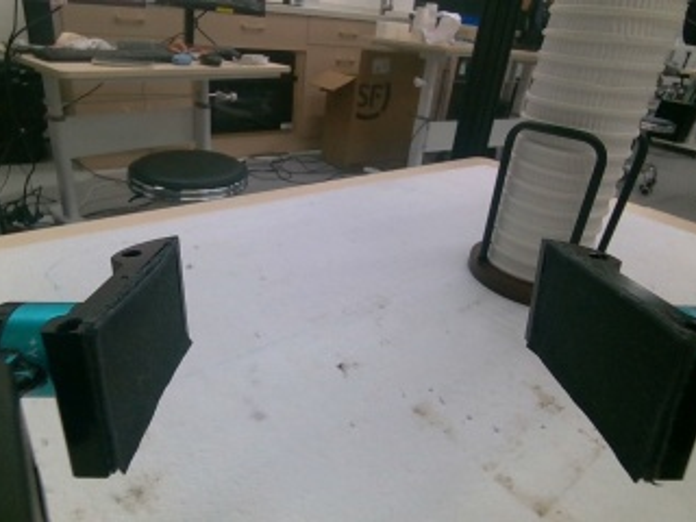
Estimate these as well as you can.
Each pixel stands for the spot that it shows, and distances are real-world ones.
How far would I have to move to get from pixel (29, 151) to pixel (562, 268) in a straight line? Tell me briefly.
My estimate is 267.5 cm.

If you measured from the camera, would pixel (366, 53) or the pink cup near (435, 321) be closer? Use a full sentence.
I'd need a view that shows the pink cup, and this one doesn't.

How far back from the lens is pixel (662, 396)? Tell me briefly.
7.0 cm.

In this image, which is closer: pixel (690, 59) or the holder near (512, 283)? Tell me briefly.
That would be the holder near (512, 283).

